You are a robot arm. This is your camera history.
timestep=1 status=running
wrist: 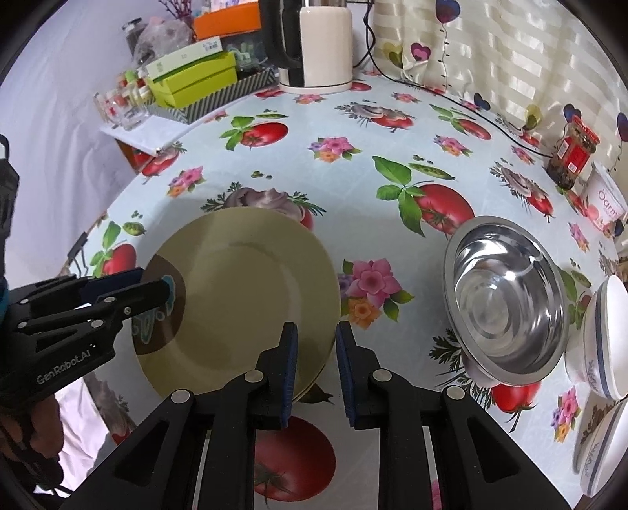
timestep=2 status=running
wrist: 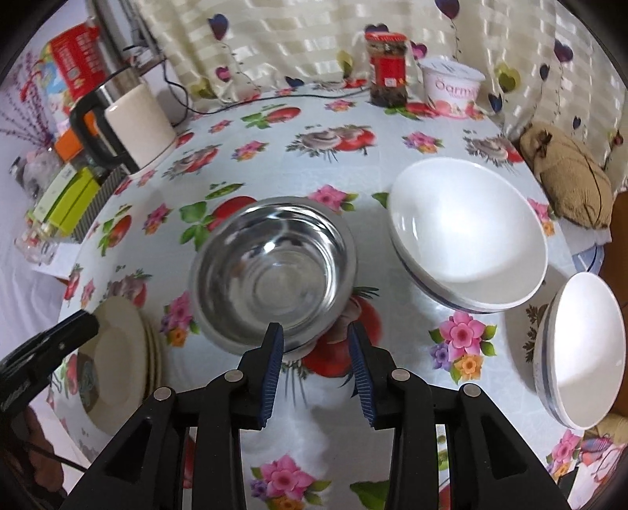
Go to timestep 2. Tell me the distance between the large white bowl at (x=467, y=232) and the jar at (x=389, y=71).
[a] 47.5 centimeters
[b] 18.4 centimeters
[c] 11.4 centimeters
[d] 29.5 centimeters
d
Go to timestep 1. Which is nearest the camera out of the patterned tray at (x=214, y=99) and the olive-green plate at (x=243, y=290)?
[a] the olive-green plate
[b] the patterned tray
a
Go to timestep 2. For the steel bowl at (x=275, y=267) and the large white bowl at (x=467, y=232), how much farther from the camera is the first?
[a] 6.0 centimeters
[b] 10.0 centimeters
a
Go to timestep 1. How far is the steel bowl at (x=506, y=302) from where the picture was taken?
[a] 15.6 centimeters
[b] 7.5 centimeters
a
